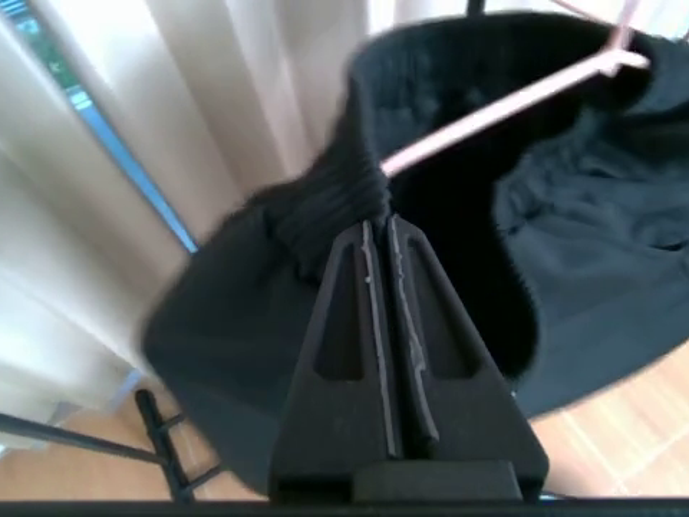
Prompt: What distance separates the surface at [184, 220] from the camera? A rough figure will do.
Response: about 32 in

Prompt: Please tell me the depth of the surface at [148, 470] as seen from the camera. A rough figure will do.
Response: about 47 in

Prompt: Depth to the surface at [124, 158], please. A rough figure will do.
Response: about 26 in

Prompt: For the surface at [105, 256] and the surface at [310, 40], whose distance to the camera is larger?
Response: the surface at [105, 256]

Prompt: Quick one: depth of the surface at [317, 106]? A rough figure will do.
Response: about 35 in

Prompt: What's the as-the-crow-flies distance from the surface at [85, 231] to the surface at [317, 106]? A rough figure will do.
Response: about 19 in

